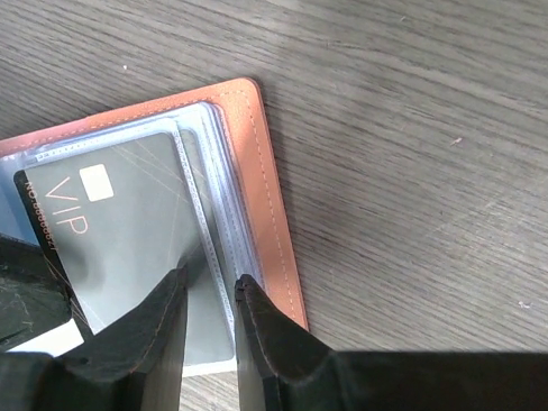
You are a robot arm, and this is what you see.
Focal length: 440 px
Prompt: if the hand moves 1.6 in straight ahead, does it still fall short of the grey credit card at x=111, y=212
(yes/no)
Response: No.

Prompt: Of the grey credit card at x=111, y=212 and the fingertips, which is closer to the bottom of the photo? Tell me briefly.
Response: The fingertips are nearer the bottom of the photo than the grey credit card at x=111, y=212.

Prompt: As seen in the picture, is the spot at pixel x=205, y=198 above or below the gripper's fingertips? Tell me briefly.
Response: In the picture, the spot at pixel x=205, y=198 is above the gripper's fingertips.

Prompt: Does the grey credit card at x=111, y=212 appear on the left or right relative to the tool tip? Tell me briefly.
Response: Relative to my fingers, the grey credit card at x=111, y=212 is on my left.

